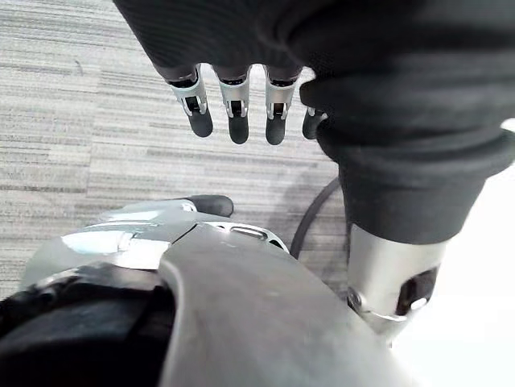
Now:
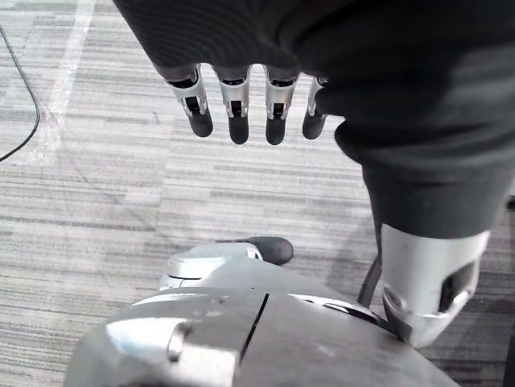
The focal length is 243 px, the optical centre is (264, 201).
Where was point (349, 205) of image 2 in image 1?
[286, 164]
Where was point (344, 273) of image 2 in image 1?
[279, 225]
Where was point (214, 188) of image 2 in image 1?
[151, 147]
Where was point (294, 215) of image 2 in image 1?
[234, 174]
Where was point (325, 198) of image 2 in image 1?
[264, 157]
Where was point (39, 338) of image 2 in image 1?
out of view
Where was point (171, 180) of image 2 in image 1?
[101, 138]
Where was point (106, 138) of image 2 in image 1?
[20, 90]
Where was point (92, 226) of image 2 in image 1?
[13, 189]
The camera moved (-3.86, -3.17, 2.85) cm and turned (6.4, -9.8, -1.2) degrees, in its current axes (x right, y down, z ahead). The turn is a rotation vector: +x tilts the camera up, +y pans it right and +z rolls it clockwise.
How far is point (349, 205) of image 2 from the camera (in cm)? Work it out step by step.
Same point in image 1: (286, 164)
Lens distortion: small
Corrected for the turn = (286, 164) rotated by (-6.4, 9.8, 1.2) degrees = (329, 192)
Shift in x = 329 - 349 = -20 px
Pixels from centre = 329 - 264 = 65 px
Depth = (focal length × move right - pixels from centre × move ahead) / shift = (243 × (-3.86) - 65 × 2.85) / (-20) = (-937.98 - 185.25) / (-20) = -1123.23 / (-20) = 56.2 cm
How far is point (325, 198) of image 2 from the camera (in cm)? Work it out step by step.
Same point in image 1: (264, 157)
Lens distortion: small
Corrected for the turn = (264, 157) rotated by (-6.4, 9.8, 1.2) degrees = (306, 185)
Shift in x = 306 - 325 = -19 px
Pixels from centre = 306 - 264 = 42 px
Depth = (focal length × move right - pixels from centre × move ahead) / shift = (243 × (-3.86) - 42 × 2.85) / (-19) = (-937.98 - 119.7) / (-19) = -1057.68 / (-19) = 55.7 cm
